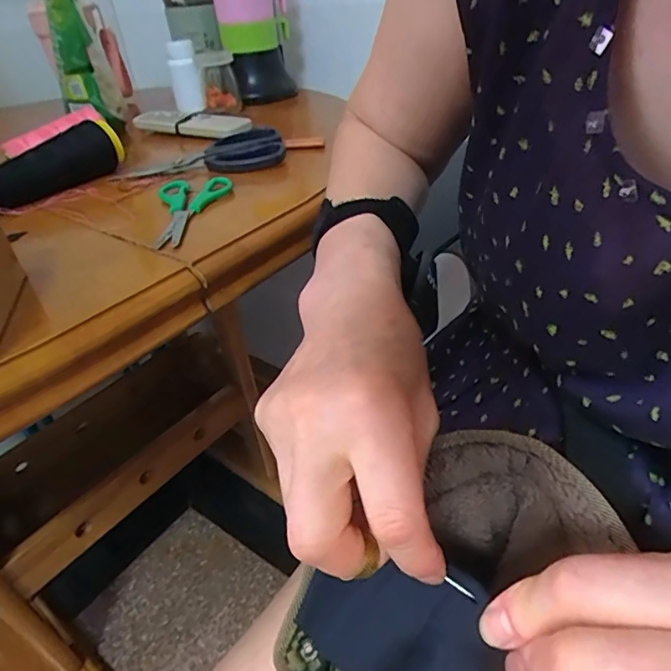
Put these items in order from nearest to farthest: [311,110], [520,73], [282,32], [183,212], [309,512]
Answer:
1. [309,512]
2. [520,73]
3. [183,212]
4. [282,32]
5. [311,110]

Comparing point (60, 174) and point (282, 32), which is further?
point (282, 32)

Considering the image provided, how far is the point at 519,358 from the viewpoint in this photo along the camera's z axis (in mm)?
335

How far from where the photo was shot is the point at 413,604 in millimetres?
211

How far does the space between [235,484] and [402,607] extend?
0.991 m

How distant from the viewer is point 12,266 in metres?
0.328

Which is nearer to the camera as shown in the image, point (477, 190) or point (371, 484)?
point (371, 484)

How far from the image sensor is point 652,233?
0.178 m

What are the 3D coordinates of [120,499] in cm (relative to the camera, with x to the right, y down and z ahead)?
(-33.0, 25.1, 76.9)

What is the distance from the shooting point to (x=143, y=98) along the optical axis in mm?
815

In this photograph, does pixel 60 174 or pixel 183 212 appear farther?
pixel 60 174

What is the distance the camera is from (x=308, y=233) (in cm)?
42.3

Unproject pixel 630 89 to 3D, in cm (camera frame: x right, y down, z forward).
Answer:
(11.3, -9.4, 19.2)

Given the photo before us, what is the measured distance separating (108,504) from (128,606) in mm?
291

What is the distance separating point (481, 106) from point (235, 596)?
0.914 meters

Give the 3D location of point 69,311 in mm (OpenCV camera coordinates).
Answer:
(-166, -15, 314)

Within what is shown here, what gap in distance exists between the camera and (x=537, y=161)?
8.72 inches

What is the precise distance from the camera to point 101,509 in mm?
747

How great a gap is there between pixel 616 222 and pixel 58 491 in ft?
3.038

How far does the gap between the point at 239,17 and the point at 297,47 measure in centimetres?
13.8

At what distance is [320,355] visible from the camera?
0.734ft

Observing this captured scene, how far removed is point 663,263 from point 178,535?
103.8 cm

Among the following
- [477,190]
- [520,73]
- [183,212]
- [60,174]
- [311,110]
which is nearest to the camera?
[520,73]
